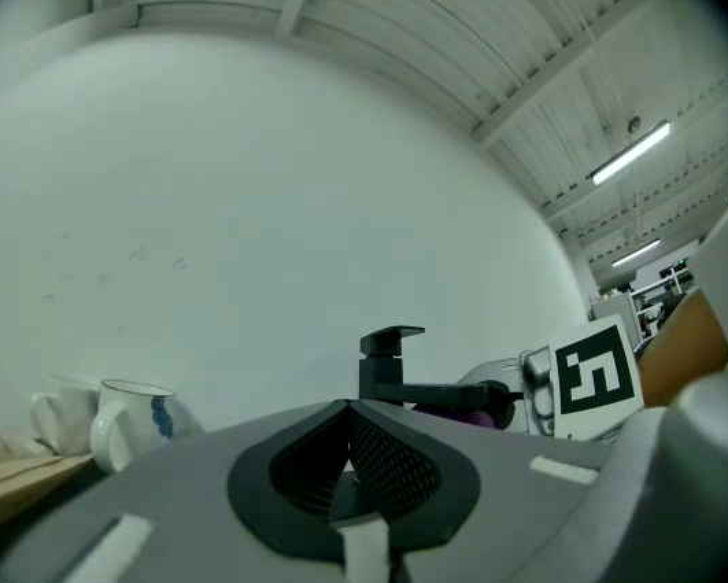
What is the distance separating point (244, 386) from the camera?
0.21 meters

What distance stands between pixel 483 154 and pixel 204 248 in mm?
1909

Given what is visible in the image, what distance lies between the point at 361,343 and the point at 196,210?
315mm

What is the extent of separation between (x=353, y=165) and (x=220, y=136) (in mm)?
306

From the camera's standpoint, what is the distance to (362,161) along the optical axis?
49.2 centimetres

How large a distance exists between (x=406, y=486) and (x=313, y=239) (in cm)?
33.4

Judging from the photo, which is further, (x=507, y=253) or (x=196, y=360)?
(x=507, y=253)

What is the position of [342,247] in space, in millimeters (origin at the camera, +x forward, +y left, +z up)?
(356, 38, 77)

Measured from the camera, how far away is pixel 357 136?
0.54 metres

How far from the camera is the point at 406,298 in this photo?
0.39 m

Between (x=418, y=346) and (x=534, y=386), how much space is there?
229 millimetres

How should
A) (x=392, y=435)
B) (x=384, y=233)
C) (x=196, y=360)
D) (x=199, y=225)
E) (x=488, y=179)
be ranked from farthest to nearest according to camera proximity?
1. (x=488, y=179)
2. (x=384, y=233)
3. (x=199, y=225)
4. (x=196, y=360)
5. (x=392, y=435)

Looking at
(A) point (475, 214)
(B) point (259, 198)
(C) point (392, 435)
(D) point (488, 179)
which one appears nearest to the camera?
(C) point (392, 435)

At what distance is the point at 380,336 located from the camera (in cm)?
23.1

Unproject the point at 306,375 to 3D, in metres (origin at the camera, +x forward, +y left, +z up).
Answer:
(0.254, 0.075, -0.111)

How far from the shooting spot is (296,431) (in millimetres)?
70

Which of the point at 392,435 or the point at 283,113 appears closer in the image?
the point at 392,435

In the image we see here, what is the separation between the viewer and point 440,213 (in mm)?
579

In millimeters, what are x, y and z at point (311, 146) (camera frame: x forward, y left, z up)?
(425, 117, 345)

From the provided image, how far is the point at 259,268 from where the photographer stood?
0.27 meters

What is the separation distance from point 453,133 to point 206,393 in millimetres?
1708

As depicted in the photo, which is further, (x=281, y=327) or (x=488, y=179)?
(x=488, y=179)

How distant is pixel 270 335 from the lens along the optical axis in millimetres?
249
